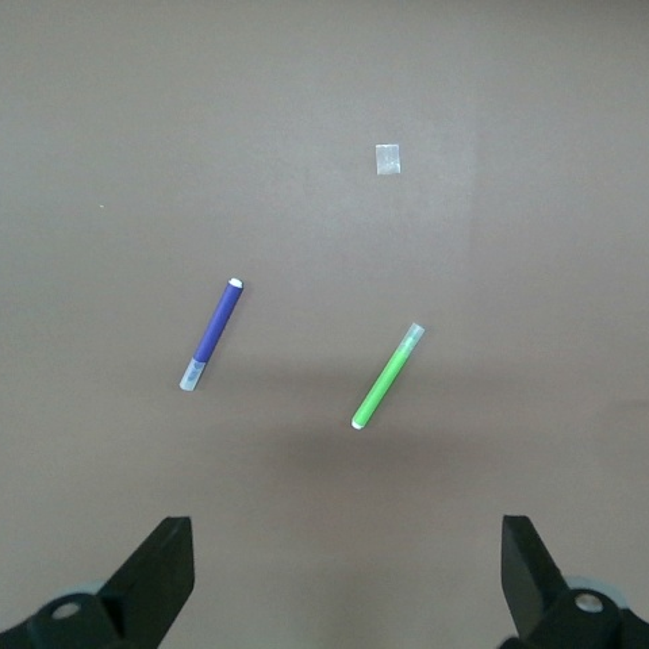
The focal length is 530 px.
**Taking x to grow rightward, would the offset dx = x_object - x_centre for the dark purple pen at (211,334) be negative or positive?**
Negative

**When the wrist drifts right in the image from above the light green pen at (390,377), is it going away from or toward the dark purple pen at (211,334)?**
Away from

